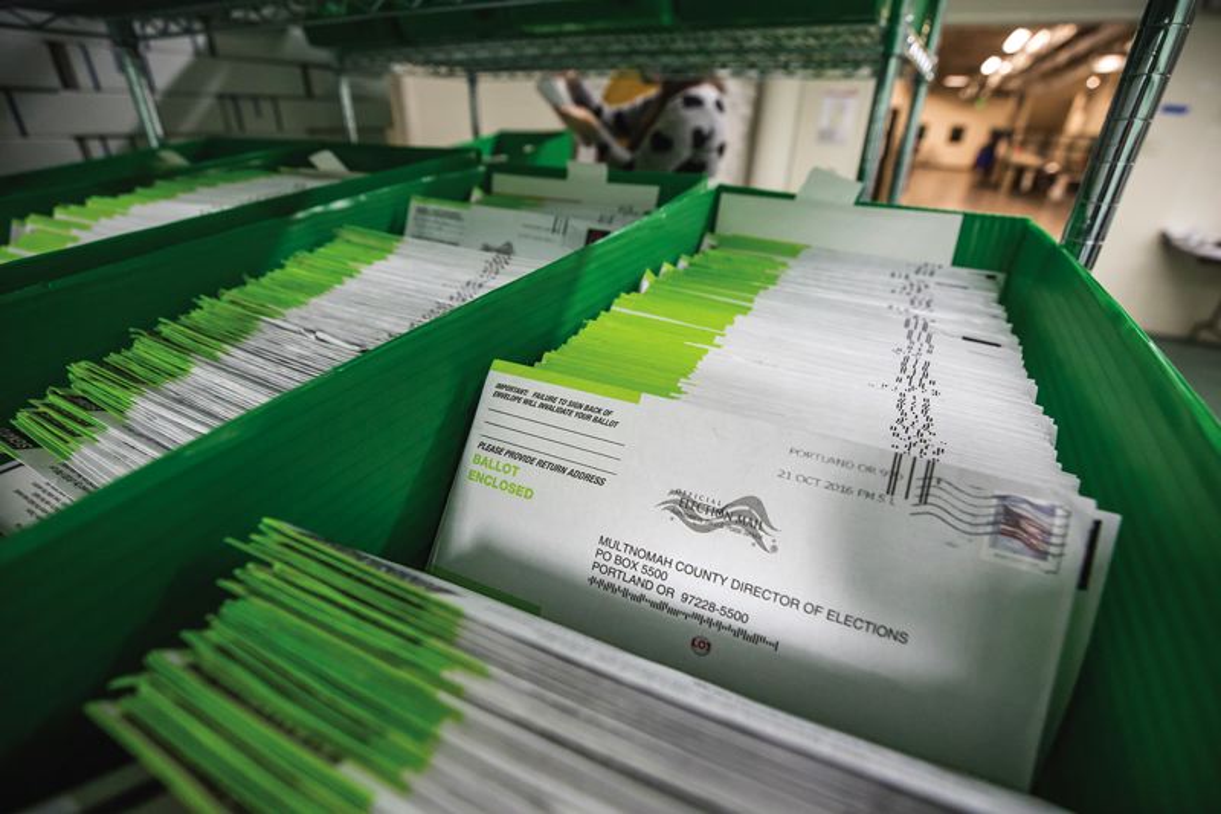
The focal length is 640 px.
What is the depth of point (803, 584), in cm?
60.5
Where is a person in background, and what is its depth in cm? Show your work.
Position in the image: (653, 125)
Edges: (560, 118), (724, 130)
Span in pixels = √((724 - 560)² + (130 - 118)²) = 164 px
Physical span ≈ 48.0 cm
Depth = focal length · physical span / span in pixels = 640 · 48.0 / 164 = 187.3 cm
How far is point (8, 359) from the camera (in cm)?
70.1
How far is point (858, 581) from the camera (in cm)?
59.8
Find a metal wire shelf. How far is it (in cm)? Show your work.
Position in the image: (650, 52)
Edges: (344, 57), (879, 48)
Span in pixels = √((879 - 344)² + (57 - 48)²) = 535 px
Physical span ≈ 108.8 cm
Depth = focal length · physical span / span in pixels = 640 · 108.8 / 535 = 130.2 cm
